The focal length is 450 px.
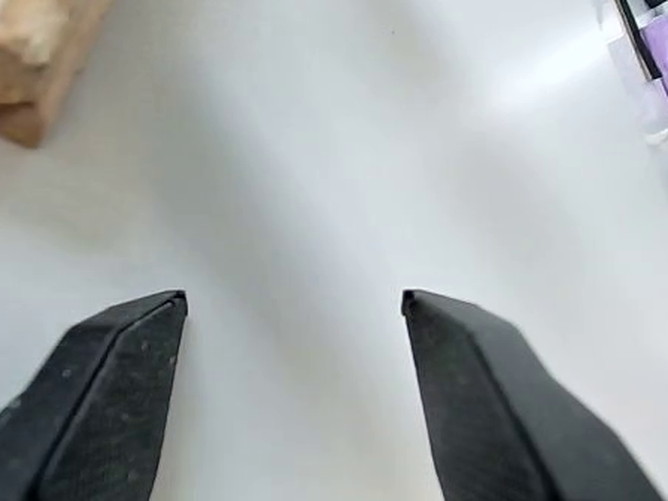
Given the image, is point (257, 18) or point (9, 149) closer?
point (9, 149)

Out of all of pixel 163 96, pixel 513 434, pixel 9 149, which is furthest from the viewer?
pixel 163 96

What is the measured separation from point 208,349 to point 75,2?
0.071 m

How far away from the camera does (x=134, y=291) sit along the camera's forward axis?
3.73 inches

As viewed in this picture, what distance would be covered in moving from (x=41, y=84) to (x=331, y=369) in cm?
8.9

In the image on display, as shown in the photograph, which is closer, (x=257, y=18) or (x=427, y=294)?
(x=427, y=294)

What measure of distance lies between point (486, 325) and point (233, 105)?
0.090 meters

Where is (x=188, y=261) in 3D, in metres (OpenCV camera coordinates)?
(-0.034, 0.003, 0.104)

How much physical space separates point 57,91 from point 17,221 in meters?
0.026

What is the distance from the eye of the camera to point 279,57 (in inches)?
5.66

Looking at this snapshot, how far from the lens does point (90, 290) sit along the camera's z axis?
0.291 ft

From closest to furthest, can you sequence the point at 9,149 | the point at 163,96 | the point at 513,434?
the point at 513,434
the point at 9,149
the point at 163,96

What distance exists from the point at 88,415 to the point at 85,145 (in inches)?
2.41

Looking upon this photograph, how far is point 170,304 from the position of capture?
0.087 meters

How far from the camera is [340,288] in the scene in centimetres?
13.0

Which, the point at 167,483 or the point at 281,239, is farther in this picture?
the point at 281,239

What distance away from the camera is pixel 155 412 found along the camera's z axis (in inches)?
3.12

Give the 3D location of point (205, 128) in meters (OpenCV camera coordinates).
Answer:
(-0.033, -0.031, 0.117)

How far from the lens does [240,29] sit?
13.6 centimetres

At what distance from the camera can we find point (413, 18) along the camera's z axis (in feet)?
0.676

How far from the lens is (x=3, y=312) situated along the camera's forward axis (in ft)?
0.258

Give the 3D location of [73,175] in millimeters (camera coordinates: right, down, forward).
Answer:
(-53, -15, 92)

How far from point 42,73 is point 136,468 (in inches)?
2.64
